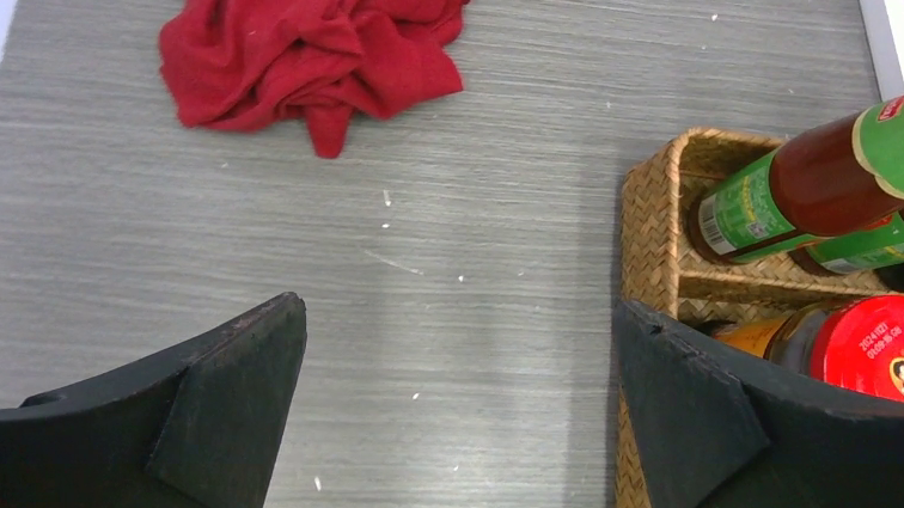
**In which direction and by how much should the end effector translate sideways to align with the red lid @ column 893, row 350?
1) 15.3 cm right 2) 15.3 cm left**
1

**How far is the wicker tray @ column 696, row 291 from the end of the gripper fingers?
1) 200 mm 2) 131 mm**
1

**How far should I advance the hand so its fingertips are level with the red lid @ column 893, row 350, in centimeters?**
0.5 cm

